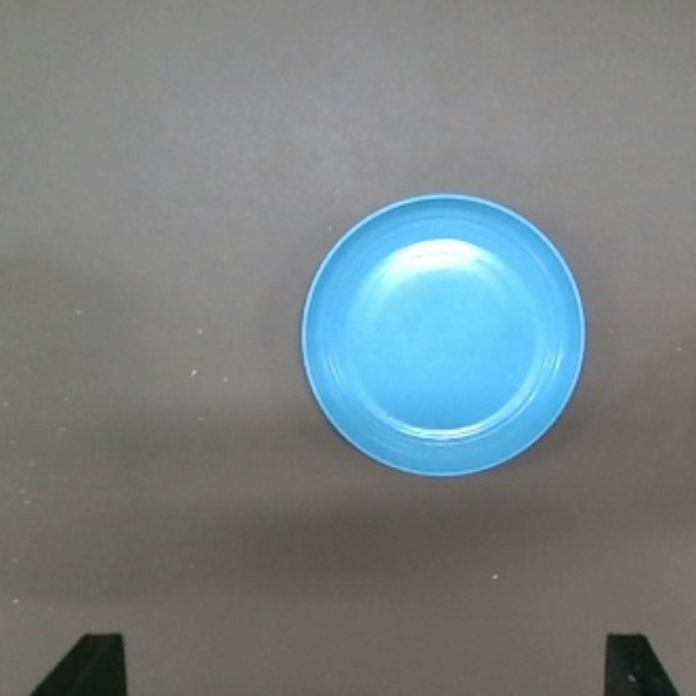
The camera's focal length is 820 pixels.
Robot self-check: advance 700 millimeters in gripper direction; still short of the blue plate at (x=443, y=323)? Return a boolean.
false
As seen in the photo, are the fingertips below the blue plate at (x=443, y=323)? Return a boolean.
true
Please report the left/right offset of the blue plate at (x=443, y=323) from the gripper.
right by 0.026 meters
